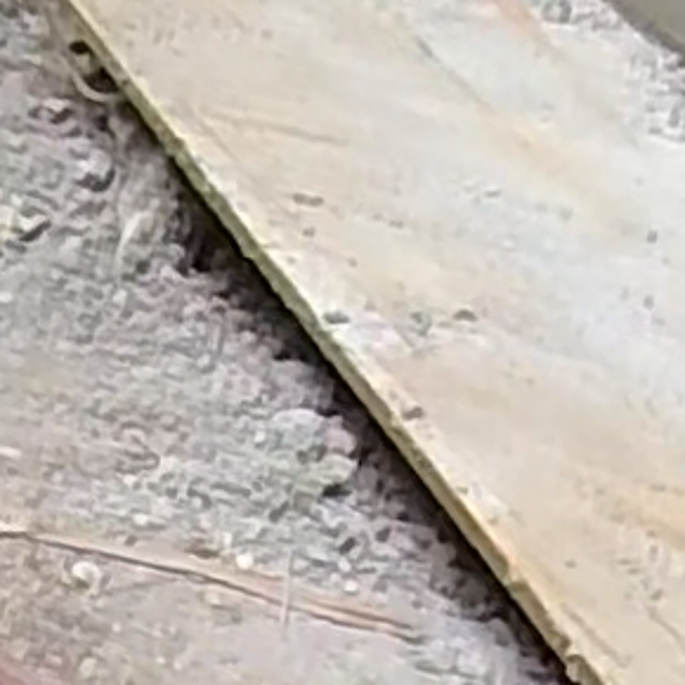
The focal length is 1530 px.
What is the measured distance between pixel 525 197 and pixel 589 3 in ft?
0.763

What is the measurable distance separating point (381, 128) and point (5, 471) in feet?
1.067

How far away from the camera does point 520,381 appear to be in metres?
0.858

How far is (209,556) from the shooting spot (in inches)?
32.81

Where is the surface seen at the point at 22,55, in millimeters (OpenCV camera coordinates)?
(-252, -225, 1219)

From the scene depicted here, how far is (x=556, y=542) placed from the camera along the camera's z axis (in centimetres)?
76.2

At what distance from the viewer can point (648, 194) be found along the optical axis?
0.977 m

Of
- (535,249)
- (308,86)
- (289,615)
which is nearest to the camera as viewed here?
(289,615)

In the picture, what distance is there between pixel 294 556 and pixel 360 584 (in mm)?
41

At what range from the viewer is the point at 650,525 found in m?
0.782

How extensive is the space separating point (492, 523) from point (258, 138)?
0.345 meters

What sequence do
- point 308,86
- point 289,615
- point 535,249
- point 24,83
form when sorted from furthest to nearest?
point 24,83, point 308,86, point 535,249, point 289,615

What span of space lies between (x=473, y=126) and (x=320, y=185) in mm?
114

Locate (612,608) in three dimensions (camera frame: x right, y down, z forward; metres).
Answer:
(0.130, 0.128, 0.738)

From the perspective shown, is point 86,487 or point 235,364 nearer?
point 86,487

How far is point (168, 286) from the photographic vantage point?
1.014 meters

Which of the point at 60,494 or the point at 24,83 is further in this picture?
the point at 24,83

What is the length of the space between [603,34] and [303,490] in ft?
1.452

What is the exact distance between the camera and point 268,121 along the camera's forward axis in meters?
1.015

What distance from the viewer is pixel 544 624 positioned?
732 millimetres

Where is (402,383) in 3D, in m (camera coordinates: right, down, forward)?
(0.032, 0.023, 0.837)

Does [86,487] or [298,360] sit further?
[298,360]

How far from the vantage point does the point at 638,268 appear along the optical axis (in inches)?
36.72
